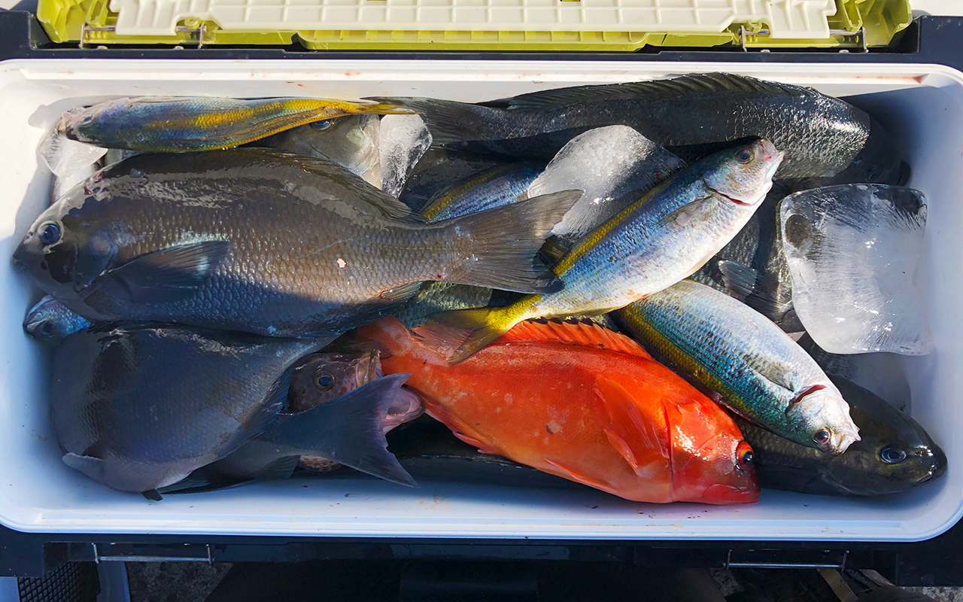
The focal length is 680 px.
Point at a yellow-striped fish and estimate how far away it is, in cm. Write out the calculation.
Location: (636, 248)
Edges: (451, 353), (780, 159)
Size in pixels = sqrt((780 - 451)^2 + (353 - 159)^2) = 382 px
True size: about 26.0 cm
Distance = focal length * true size / size in pixels = 680 * 26.0 / 382 = 46.3 cm
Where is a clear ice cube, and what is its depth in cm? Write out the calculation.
Location: (857, 267)
Edges: (834, 186), (882, 350)
Size in pixels = sqrt((882 - 834)^2 + (350 - 186)^2) = 171 px
True size: about 12.6 cm
Distance = focal length * true size / size in pixels = 680 * 12.6 / 171 = 50.1 cm
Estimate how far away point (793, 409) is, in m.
0.47
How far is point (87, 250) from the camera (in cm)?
44.8
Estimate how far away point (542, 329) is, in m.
0.52
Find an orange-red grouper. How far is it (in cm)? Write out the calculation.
Location: (581, 410)
Edges: (361, 335), (754, 471)
Size in pixels = sqrt((754 - 361)^2 + (471 - 335)^2) = 416 px
True size: about 29.2 cm
Distance = focal length * true size / size in pixels = 680 * 29.2 / 416 = 47.7 cm
